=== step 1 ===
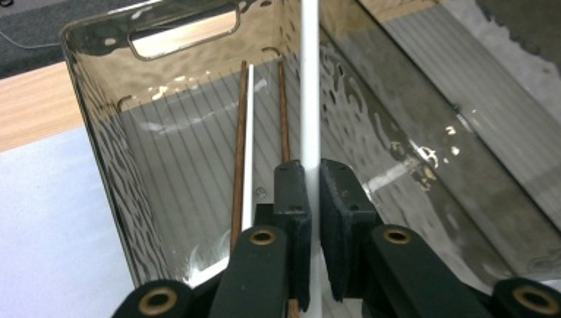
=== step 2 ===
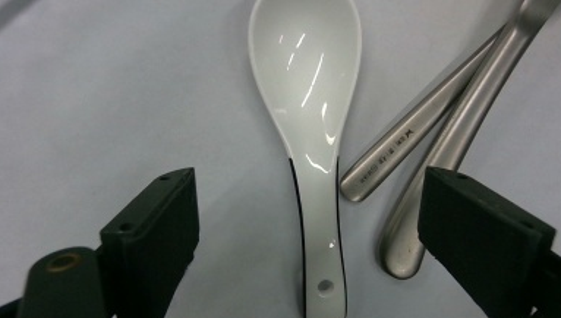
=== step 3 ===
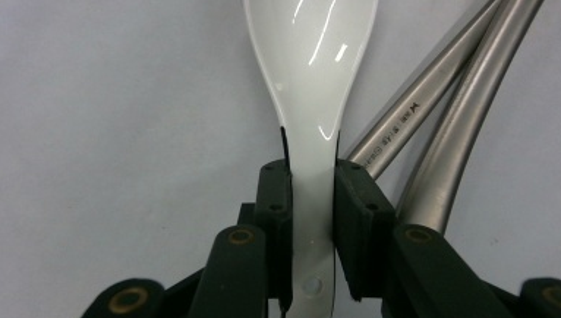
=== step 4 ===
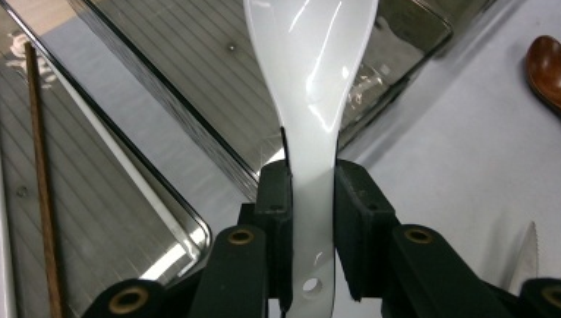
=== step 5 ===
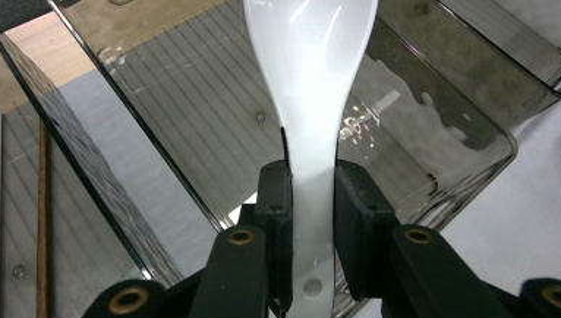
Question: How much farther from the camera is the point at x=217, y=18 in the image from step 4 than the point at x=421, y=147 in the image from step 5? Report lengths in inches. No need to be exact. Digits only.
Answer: 2

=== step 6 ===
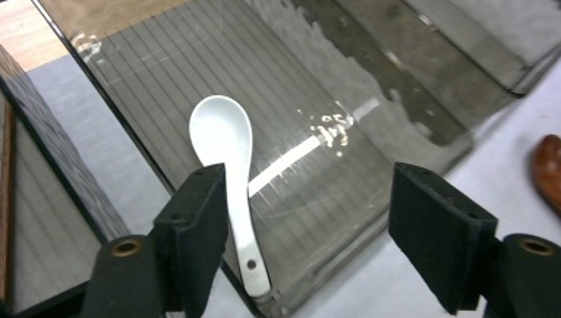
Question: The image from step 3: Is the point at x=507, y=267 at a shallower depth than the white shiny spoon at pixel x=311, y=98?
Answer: No.

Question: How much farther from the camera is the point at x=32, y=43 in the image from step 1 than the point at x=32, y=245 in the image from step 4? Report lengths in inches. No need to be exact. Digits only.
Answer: 37

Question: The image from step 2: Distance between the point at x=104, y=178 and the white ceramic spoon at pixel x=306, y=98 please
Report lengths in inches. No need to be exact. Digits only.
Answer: 3

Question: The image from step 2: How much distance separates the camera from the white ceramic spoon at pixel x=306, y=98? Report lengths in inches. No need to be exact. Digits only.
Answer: 5

